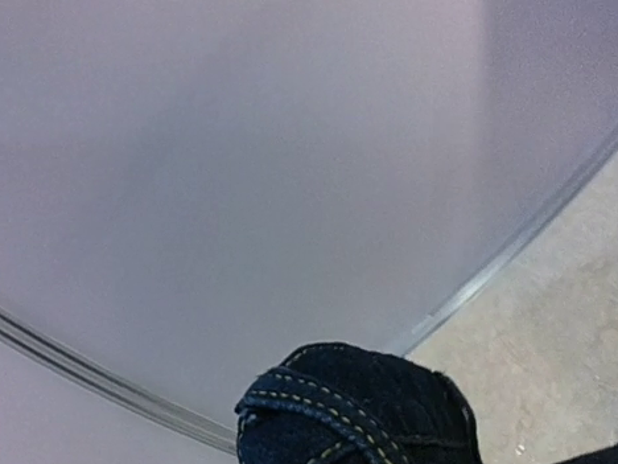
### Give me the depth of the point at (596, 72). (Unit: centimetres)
around 58.6 cm

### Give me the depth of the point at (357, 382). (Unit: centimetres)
around 9.3 cm

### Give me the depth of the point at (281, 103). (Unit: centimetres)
around 50.3 cm

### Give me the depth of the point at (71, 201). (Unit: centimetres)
around 48.7 cm

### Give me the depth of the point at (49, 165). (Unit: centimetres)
around 46.0 cm

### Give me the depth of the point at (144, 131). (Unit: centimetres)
around 47.5 cm

